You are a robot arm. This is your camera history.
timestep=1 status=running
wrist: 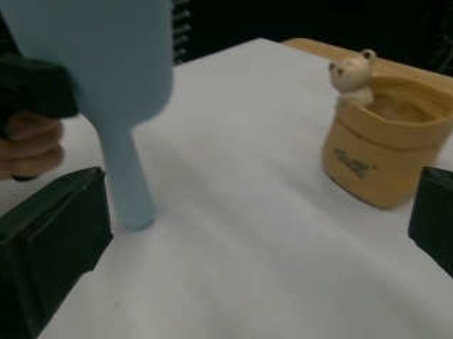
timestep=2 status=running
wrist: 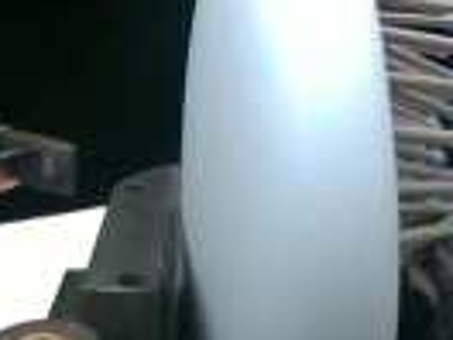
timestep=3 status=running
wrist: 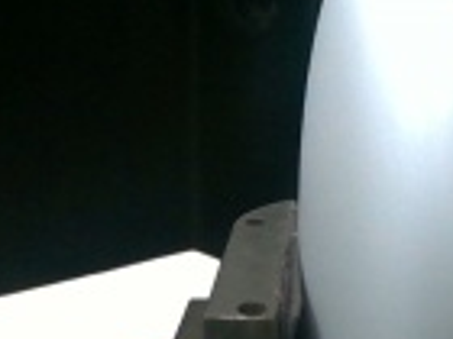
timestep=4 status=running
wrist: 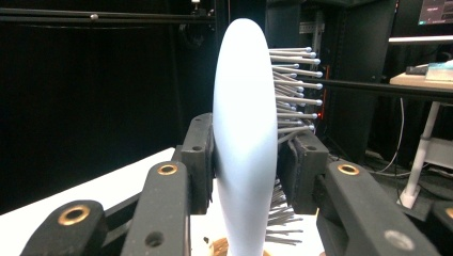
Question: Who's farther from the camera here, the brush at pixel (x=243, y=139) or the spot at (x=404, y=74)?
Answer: The spot at (x=404, y=74).

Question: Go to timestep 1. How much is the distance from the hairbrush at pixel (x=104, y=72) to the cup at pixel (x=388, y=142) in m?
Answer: 0.172 meters.

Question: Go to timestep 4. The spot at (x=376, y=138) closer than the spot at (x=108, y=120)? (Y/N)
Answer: N.

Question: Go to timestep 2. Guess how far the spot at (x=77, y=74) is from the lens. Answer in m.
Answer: 1.217 meters.

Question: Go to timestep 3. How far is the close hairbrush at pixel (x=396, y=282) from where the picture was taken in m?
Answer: 0.067 meters.

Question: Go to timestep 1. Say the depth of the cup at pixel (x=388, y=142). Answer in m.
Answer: 0.196 meters.

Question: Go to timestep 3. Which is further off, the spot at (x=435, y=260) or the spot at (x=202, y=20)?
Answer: The spot at (x=202, y=20).

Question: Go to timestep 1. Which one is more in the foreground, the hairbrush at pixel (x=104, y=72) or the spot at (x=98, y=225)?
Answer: The spot at (x=98, y=225).

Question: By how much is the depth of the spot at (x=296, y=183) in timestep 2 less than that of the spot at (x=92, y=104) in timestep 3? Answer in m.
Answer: 1.296 meters.

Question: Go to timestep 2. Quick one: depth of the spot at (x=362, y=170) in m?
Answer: 0.069 meters.

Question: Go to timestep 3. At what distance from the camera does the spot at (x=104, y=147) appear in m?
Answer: 1.394 meters.

